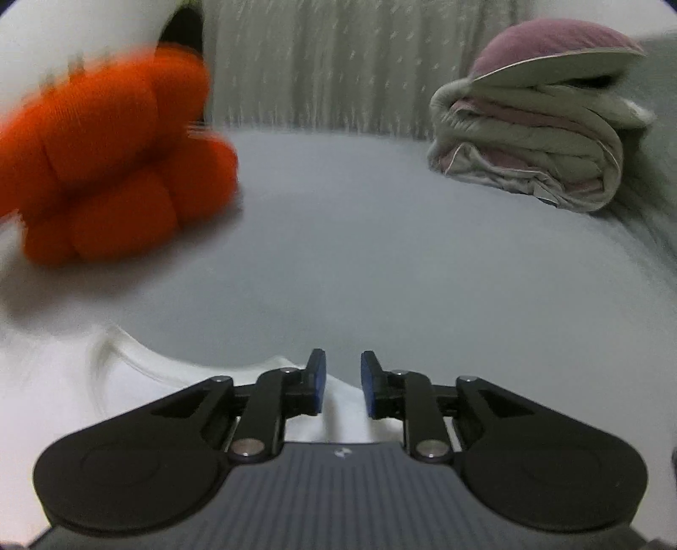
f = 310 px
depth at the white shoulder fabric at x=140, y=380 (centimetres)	16
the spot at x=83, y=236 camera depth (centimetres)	26
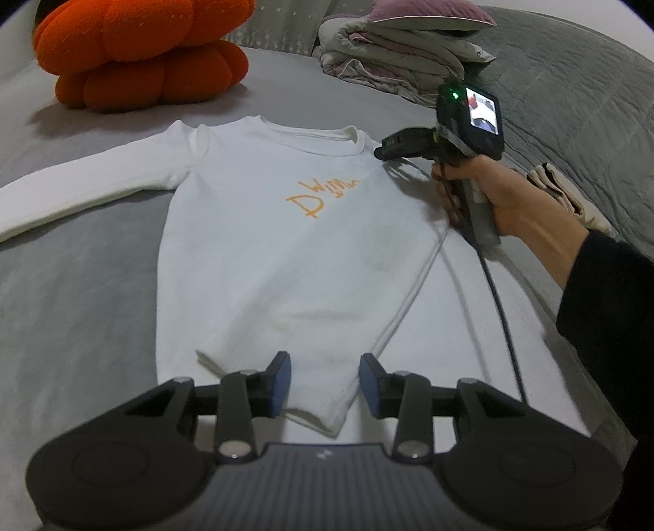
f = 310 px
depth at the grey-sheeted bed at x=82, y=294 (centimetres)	14
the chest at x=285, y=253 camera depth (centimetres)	21
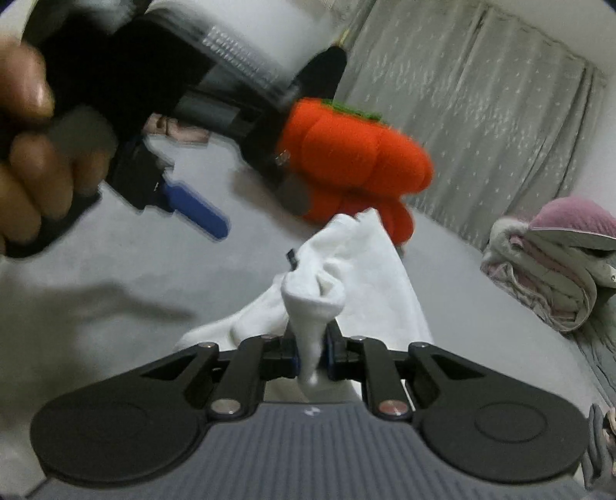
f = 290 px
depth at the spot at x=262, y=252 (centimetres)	42
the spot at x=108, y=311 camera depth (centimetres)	20
